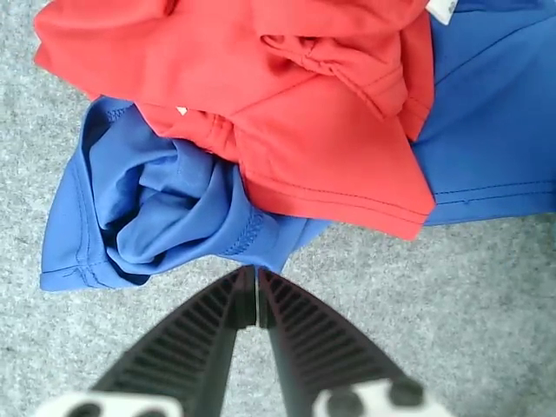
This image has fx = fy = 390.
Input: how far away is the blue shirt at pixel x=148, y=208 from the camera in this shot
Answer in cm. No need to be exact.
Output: 17 centimeters
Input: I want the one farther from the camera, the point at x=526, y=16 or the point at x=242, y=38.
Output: the point at x=526, y=16
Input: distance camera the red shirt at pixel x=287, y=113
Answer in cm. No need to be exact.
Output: 17 centimeters
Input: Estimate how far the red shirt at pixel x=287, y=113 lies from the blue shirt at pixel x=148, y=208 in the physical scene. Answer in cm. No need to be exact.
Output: 7 centimeters
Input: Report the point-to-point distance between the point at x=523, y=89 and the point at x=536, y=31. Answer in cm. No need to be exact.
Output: 3 centimeters
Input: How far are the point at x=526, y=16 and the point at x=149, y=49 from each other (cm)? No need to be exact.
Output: 18 centimeters
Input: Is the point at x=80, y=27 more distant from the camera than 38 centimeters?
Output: no
